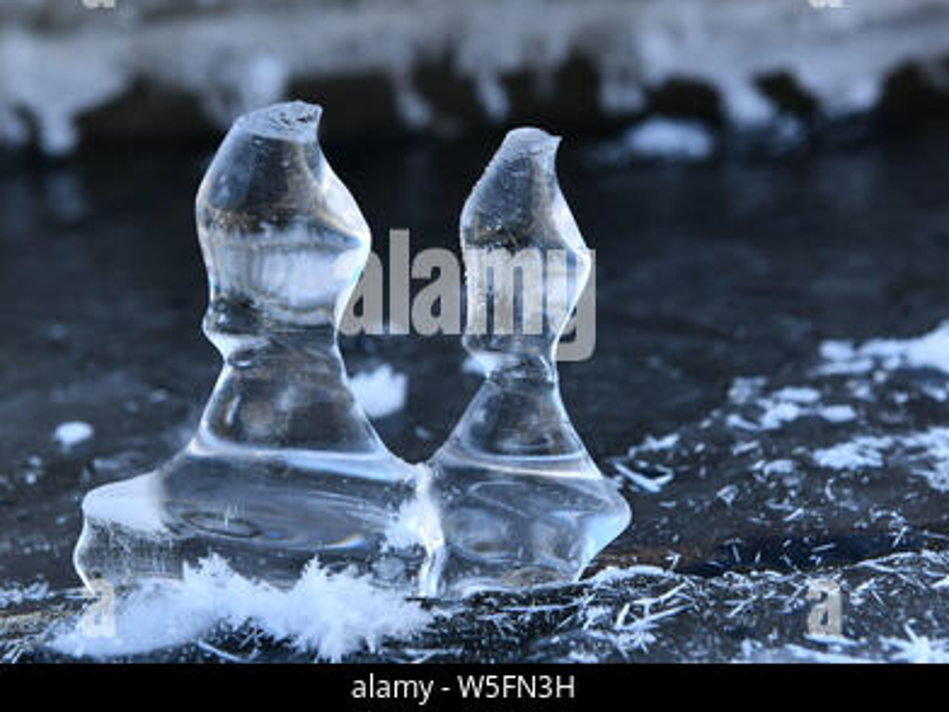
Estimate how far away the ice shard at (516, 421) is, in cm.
163.0
